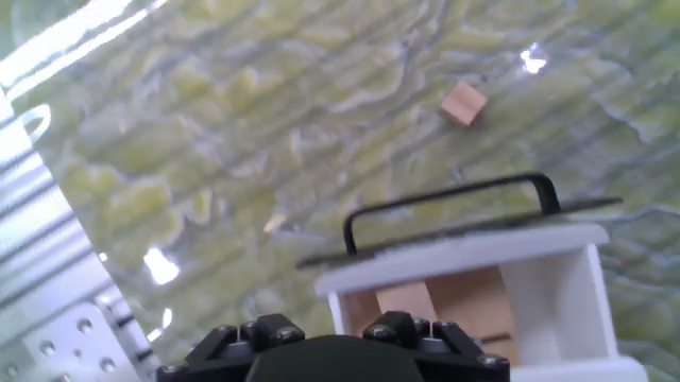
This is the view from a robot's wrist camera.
| straight-line distance the block at (463, 102) to the black handle at (542, 181) (cm) | 12 |
| the block at (463, 102) grip opening (cm) | 3 |
| viewer distance to the black handle at (542, 181) (cm) | 34 |
